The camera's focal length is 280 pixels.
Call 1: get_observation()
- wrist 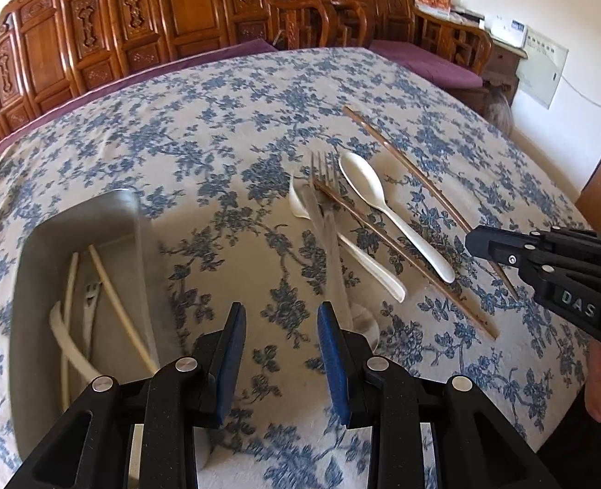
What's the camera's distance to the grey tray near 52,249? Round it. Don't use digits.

eighteen centimetres

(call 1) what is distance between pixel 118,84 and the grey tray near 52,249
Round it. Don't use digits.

one hundred four centimetres

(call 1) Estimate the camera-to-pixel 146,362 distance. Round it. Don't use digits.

sixteen centimetres

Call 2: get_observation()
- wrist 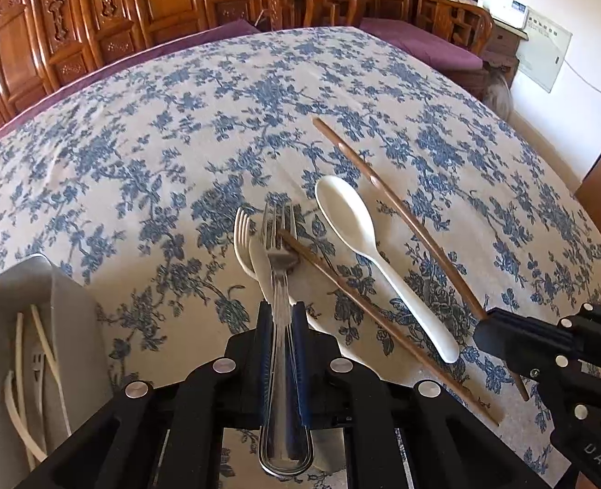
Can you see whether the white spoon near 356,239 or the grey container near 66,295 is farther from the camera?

the white spoon

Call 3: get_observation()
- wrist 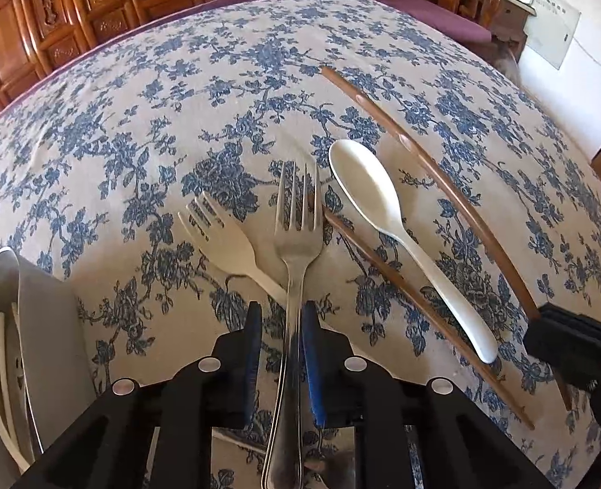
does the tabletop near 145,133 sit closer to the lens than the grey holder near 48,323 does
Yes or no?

no

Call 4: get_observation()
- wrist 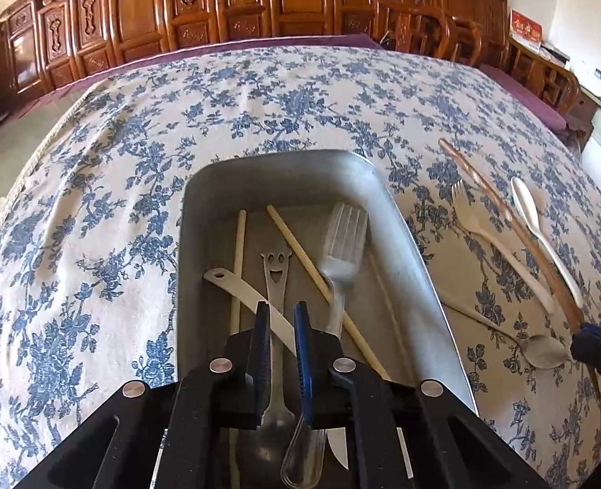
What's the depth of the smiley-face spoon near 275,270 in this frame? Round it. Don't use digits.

nineteen centimetres

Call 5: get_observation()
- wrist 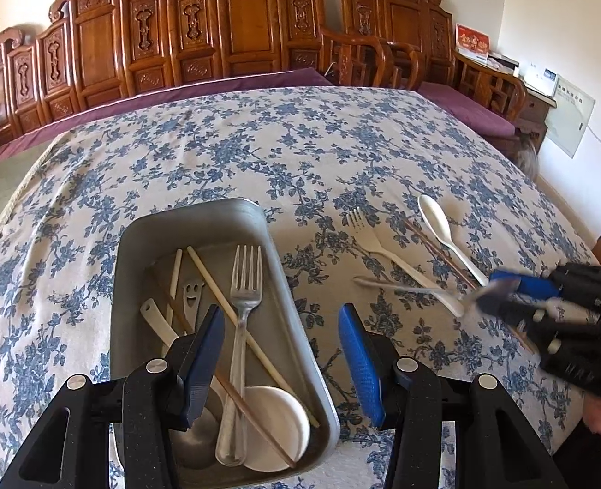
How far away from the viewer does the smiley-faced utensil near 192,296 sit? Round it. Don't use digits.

twenty-three centimetres

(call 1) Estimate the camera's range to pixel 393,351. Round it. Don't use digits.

eighteen centimetres

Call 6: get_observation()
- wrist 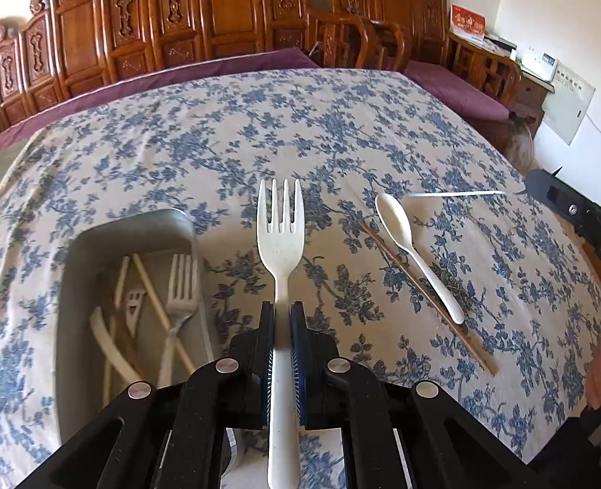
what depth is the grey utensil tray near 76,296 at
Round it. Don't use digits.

eighteen centimetres

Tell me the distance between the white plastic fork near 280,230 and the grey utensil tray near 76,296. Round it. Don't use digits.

nineteen centimetres

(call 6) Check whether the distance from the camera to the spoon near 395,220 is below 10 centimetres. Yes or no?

no

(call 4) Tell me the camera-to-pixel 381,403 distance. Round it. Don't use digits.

six centimetres

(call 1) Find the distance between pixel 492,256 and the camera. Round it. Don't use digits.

fifteen centimetres

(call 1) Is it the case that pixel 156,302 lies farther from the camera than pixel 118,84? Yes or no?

no

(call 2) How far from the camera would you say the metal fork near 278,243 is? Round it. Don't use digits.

twenty centimetres

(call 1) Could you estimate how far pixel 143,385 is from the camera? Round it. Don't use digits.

seven centimetres

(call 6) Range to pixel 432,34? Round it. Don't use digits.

one hundred ten centimetres

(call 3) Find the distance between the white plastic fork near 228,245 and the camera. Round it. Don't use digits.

sixteen centimetres

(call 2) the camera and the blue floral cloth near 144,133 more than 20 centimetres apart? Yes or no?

yes

